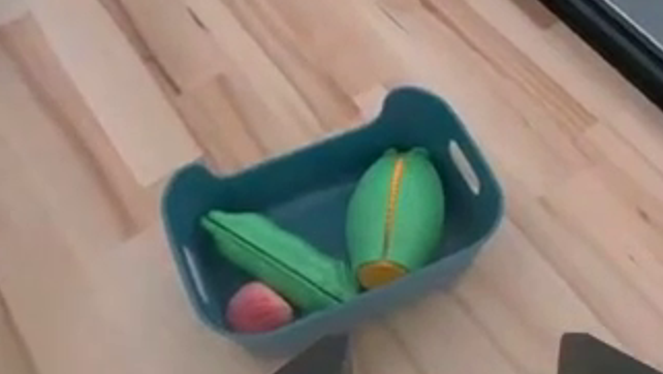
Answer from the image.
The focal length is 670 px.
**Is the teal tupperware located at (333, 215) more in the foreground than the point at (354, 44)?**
Yes

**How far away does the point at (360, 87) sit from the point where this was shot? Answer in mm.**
443 mm

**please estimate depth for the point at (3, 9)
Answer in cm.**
50.2 cm

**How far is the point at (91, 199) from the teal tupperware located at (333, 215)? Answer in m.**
0.145 m

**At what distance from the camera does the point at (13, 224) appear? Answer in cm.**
40.8 cm

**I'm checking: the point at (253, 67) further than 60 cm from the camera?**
No

